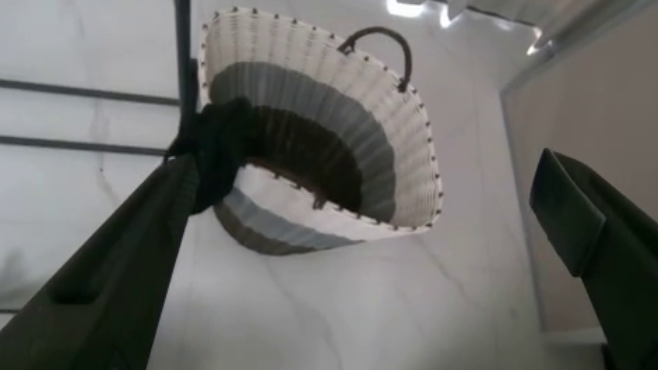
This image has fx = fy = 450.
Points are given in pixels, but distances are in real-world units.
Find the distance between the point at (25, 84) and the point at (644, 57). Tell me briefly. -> I get 151.6 centimeters.
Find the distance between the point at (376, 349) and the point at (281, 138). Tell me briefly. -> I get 57.9 centimeters.
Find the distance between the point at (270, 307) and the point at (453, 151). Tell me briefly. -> I get 72.7 centimeters.
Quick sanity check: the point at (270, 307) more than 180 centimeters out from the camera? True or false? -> False
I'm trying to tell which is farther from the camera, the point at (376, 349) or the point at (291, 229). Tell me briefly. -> It's the point at (376, 349).
